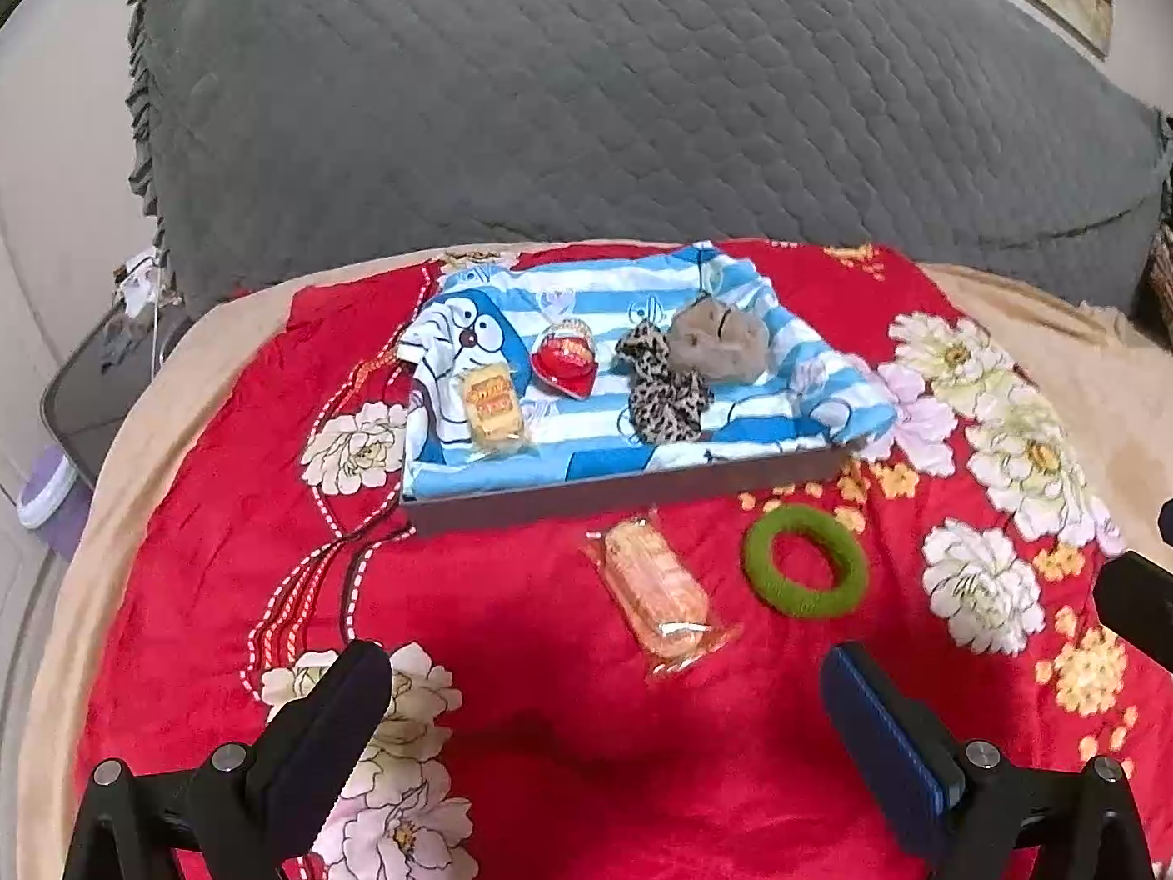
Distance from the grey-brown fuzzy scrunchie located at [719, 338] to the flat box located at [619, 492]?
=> 15.2cm
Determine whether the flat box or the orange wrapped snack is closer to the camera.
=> the orange wrapped snack
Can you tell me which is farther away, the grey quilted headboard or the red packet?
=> the grey quilted headboard
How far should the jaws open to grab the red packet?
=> 5.1cm
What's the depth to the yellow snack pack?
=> 36.3cm
